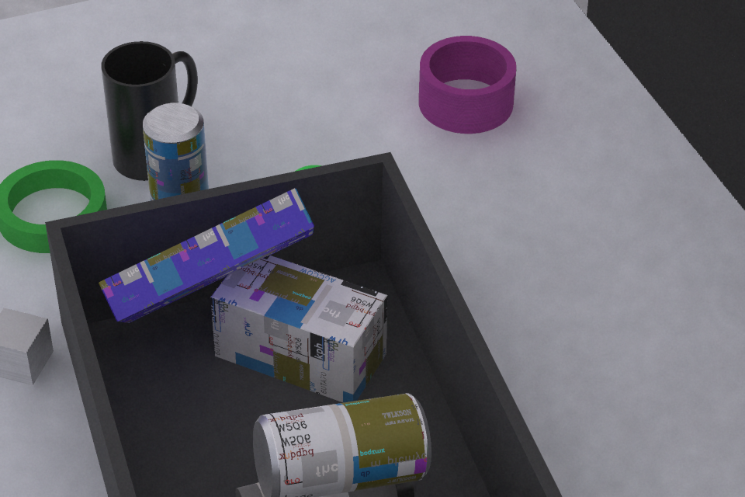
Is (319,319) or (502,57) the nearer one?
(319,319)

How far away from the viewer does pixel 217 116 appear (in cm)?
175.8

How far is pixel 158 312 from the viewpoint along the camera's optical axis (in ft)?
5.12

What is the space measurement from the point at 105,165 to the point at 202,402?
1.055 ft

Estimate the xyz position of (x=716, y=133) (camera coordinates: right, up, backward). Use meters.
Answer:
(0.380, 0.126, -1.969)

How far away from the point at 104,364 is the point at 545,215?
435 millimetres

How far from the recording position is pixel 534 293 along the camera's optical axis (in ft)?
5.20

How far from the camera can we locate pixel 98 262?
1504mm

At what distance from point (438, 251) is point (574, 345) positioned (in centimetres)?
17.1

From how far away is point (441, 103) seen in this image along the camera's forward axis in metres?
1.73

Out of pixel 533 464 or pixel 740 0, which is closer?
pixel 533 464

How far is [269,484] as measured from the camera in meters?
1.30

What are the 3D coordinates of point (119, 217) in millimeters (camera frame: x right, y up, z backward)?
(-210, 26, -1477)

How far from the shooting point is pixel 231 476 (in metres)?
1.43

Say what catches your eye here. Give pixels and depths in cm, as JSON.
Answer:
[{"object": "box", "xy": [207, 257], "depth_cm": 141.5}]

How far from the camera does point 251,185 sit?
1.50m

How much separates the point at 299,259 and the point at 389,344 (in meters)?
0.12

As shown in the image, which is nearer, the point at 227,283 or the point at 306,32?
the point at 227,283
